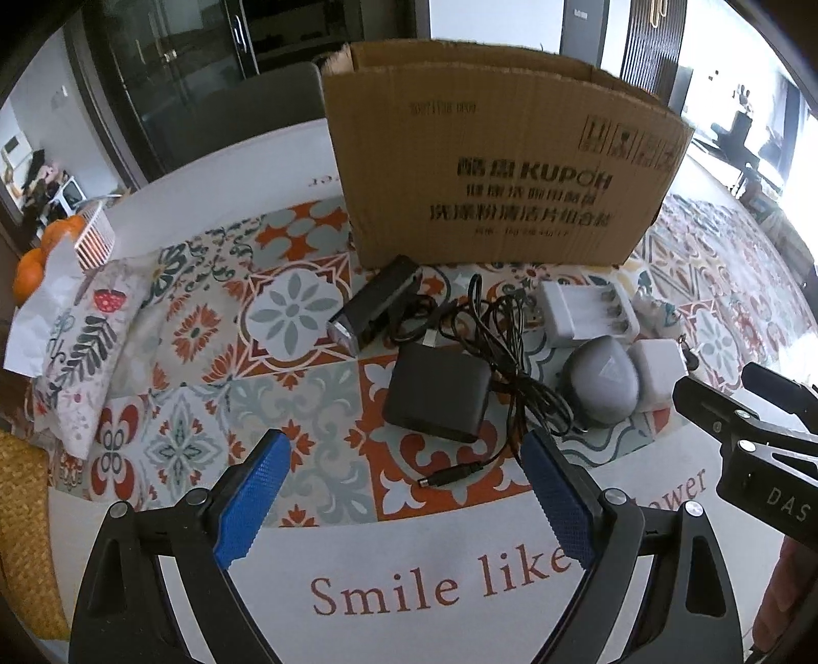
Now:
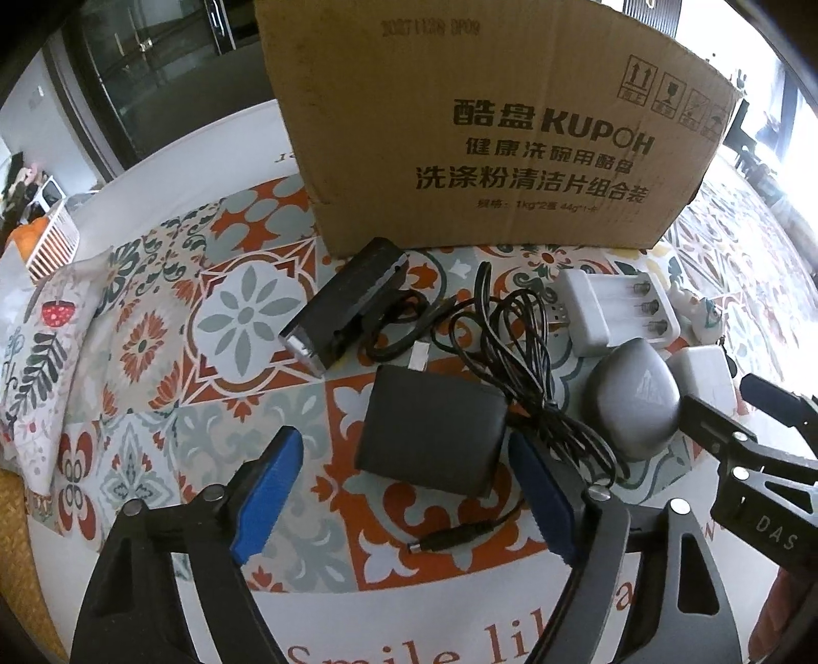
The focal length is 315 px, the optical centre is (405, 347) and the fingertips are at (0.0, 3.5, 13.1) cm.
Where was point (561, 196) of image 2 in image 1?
[539, 225]
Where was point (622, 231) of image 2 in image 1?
[593, 251]
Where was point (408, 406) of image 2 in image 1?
[421, 377]
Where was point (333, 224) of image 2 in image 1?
[366, 243]
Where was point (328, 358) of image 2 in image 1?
[362, 342]
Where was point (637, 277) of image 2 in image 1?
[605, 287]
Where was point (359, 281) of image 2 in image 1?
[386, 287]
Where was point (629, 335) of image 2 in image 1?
[595, 332]
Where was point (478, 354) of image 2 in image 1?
[473, 341]
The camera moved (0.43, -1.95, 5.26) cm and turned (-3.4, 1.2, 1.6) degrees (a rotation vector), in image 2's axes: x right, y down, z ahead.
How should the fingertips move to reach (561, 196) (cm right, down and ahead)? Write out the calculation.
Match in image 1: (539, 225)
Lens distortion: too large to triangulate
Depth by eye ≈ 14.2 cm
Right of the camera ≈ 8.5 cm
Down from the camera ≈ -8.2 cm
From the fingertips = (right, down, depth) - fingertips = (8.5, -8.2, 14.2) - (0.0, 3.5, 13.1) = (8.5, -11.7, 1.1) cm
Would the fingertips close on that exact spot? no
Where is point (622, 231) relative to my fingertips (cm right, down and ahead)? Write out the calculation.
Match in image 1: (593, 251)
Lens distortion: too large to triangulate
Depth by eye ≈ 16.0 cm
Right of the camera ≈ 14.3 cm
Down from the camera ≈ -7.6 cm
From the fingertips = (right, down, depth) - fingertips = (14.3, -7.6, 16.0) - (0.0, 3.5, 13.1) = (14.3, -11.1, 2.9) cm
Would the fingertips close on that exact spot? no
